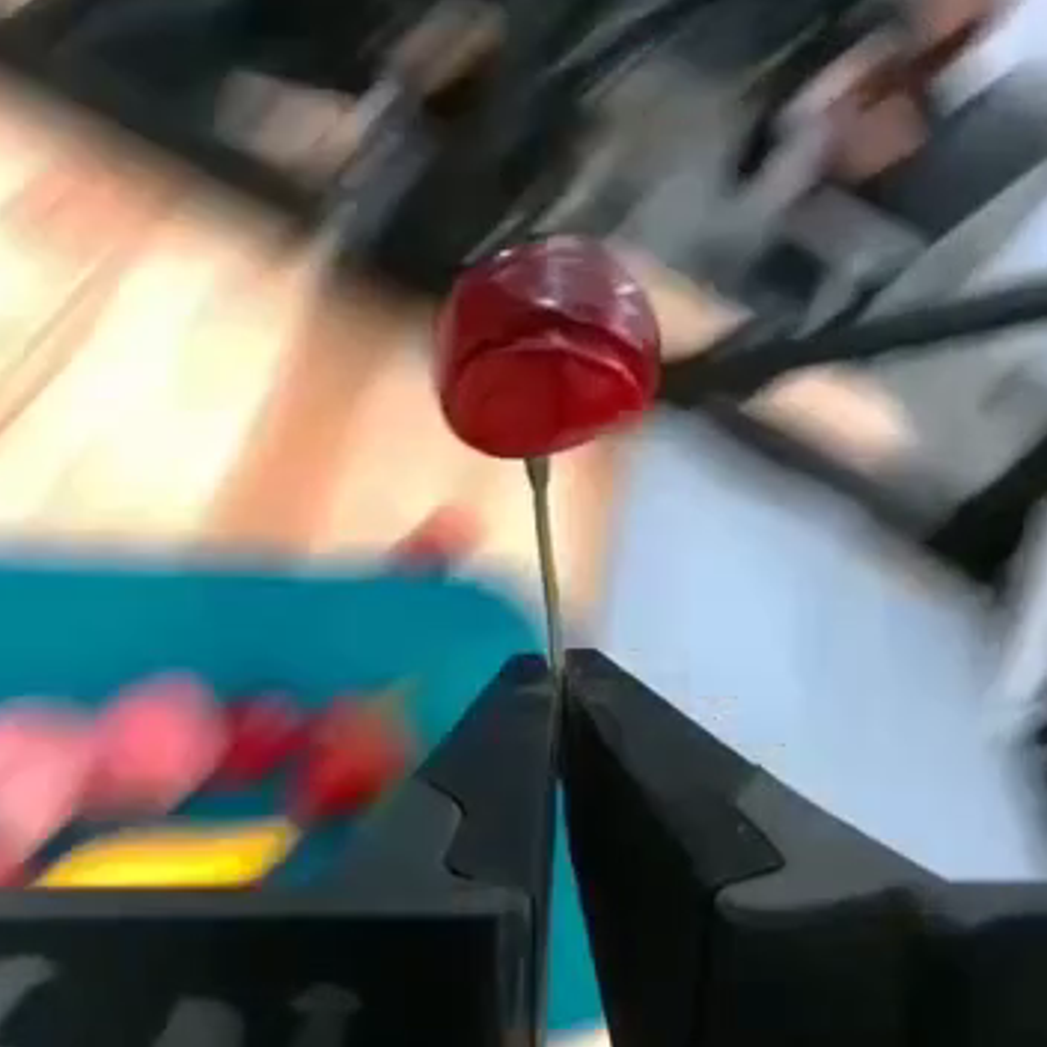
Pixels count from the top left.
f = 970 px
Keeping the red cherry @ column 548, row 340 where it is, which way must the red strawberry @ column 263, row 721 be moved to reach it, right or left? right
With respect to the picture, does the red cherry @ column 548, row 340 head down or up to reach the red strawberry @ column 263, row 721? down
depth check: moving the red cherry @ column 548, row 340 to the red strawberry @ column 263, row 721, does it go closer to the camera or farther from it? farther
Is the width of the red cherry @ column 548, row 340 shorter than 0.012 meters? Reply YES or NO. NO
